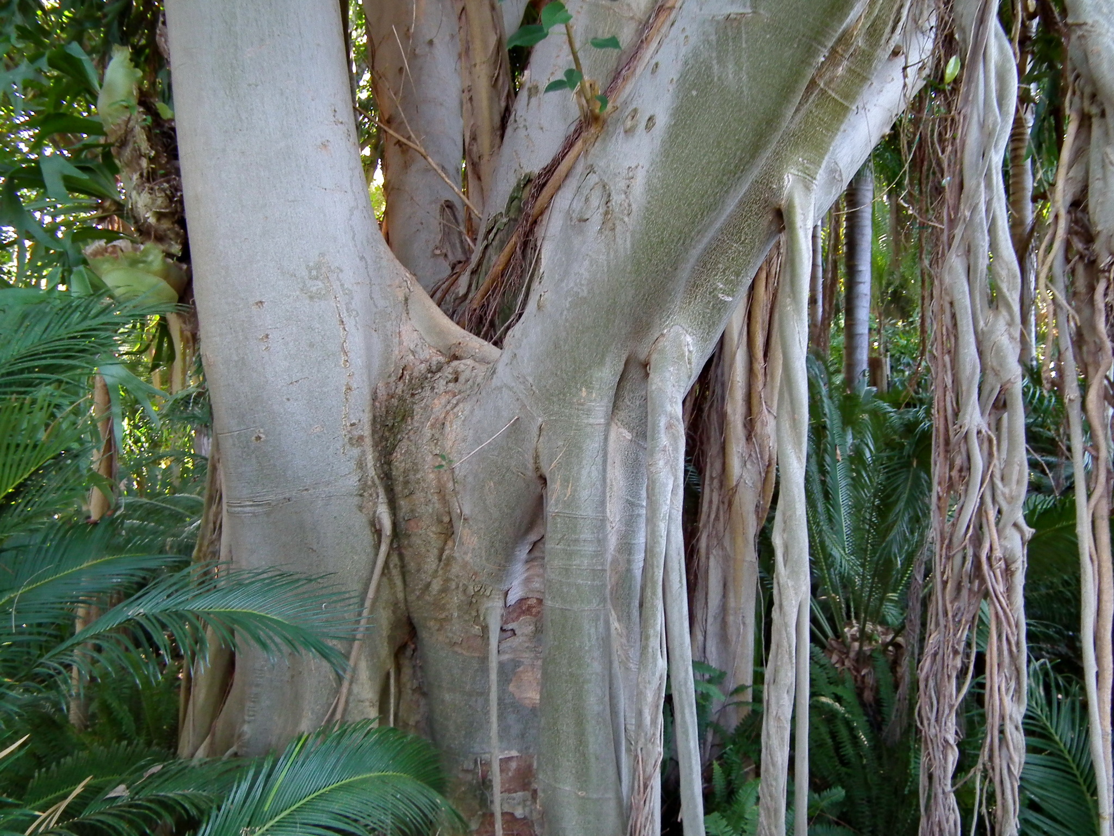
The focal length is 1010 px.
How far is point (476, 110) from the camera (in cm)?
396.0
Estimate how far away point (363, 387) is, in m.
3.030
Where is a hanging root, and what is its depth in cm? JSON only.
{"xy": [367, 598], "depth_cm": 296.0}
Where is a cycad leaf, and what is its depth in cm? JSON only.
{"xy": [217, 611], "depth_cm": 259.7}
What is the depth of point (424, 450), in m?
3.005
